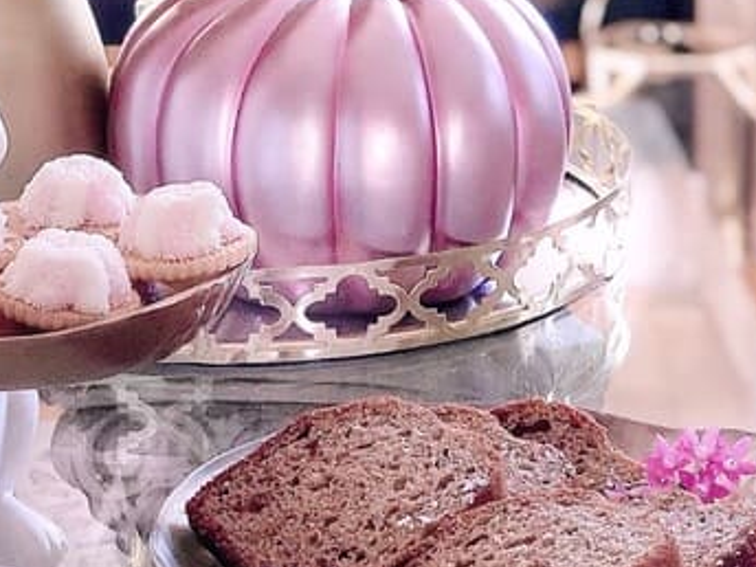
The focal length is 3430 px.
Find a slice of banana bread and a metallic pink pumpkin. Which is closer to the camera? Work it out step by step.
Slice of banana bread: pixel (348, 488), depth ≈ 128.2 cm
Metallic pink pumpkin: pixel (348, 93), depth ≈ 146.9 cm
Comparison: 128.2 < 146.9
Closer to the camera: slice of banana bread
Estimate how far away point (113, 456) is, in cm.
142.7
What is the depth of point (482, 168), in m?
1.493
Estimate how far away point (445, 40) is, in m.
1.496
